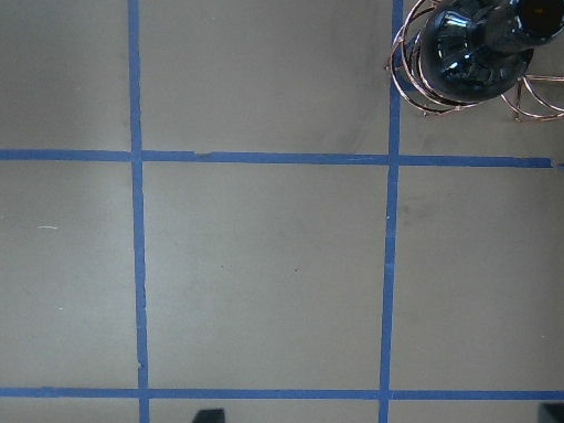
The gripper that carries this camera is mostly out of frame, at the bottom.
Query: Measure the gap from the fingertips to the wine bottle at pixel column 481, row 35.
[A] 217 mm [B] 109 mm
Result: [A] 217 mm
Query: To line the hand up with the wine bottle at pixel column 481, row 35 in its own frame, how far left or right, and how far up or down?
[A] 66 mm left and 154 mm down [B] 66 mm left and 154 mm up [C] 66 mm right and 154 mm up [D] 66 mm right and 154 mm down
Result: [C] 66 mm right and 154 mm up
